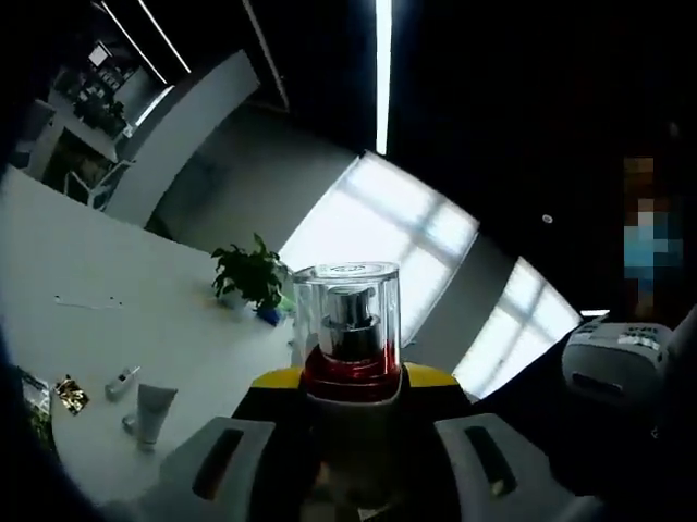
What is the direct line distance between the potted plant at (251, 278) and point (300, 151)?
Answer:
2.5 meters.
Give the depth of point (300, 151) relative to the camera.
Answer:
2.8 meters.
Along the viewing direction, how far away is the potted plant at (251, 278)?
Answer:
0.9 meters.
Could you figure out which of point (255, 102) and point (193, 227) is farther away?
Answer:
Point (255, 102).
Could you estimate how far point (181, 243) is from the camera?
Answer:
2.6 meters.
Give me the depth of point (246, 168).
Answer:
2.8 meters.
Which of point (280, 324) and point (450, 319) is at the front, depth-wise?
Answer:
Point (280, 324).
